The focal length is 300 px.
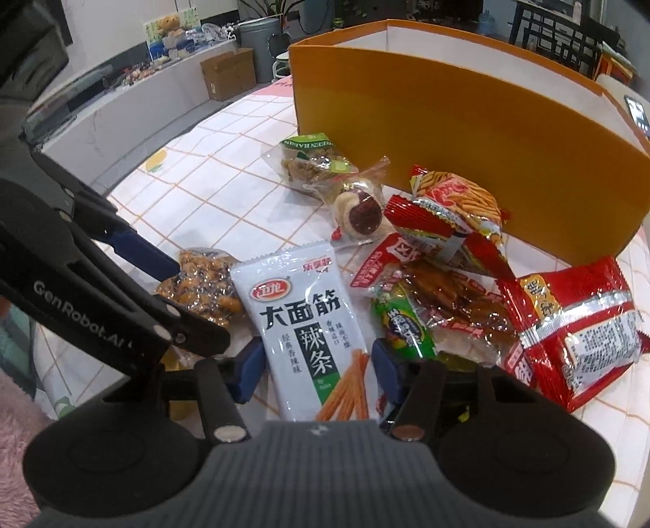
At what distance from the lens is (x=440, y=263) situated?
0.580ft

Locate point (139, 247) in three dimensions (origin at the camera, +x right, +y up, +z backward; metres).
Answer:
(-0.117, 0.018, -0.171)

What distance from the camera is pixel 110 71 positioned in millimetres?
1103

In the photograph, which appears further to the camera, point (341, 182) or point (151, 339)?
point (341, 182)

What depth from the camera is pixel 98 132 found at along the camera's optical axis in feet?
3.391

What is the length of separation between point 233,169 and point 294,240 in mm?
122

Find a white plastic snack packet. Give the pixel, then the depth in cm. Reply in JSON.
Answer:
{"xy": [303, 325], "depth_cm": 14.3}

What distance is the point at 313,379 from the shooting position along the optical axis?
0.132m

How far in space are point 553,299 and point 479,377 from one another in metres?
0.102

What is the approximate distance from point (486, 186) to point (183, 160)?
1.022 feet

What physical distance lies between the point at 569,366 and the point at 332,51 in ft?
0.822

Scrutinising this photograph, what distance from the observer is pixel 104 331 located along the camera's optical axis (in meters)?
0.070

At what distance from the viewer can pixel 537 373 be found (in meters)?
0.123

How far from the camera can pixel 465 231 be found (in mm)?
154

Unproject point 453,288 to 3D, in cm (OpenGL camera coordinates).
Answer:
(7.7, -0.8, -16.6)

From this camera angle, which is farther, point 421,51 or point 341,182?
point 421,51

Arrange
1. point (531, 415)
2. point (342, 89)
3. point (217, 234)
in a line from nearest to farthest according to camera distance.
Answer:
point (531, 415), point (342, 89), point (217, 234)

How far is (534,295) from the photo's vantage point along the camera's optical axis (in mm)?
144
